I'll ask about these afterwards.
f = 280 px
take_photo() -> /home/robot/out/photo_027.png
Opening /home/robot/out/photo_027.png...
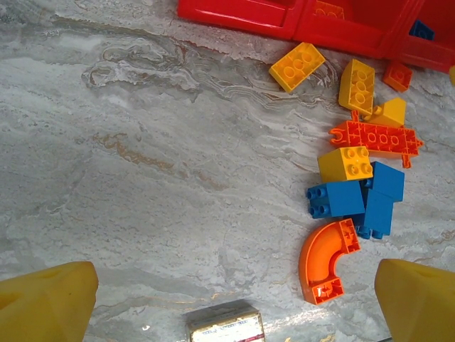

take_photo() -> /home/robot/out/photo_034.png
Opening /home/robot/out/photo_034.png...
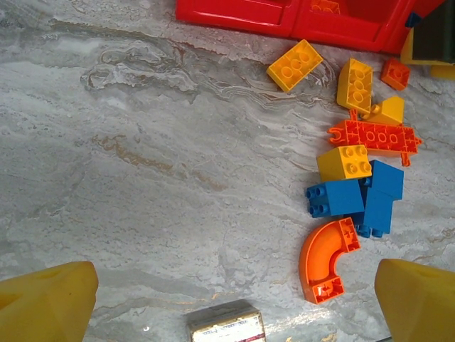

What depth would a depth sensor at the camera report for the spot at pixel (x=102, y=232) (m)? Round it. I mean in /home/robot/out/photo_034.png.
0.22
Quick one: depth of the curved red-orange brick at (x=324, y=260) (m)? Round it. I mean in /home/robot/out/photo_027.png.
0.26
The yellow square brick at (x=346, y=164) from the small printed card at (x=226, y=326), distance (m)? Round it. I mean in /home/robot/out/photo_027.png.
0.18
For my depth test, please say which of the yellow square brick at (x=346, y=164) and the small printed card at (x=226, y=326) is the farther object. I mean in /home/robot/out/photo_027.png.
yellow square brick
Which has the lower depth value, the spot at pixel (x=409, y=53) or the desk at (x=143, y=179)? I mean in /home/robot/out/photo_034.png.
desk at (x=143, y=179)
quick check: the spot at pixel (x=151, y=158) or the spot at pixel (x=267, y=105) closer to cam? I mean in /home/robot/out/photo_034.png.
spot at pixel (x=151, y=158)
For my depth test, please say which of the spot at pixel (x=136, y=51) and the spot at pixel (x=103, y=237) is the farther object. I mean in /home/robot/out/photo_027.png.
spot at pixel (x=136, y=51)
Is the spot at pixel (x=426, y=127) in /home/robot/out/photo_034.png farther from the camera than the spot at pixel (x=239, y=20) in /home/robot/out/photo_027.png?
Yes
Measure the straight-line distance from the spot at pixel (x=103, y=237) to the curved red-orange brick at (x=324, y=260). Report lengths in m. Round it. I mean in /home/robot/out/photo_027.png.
0.20
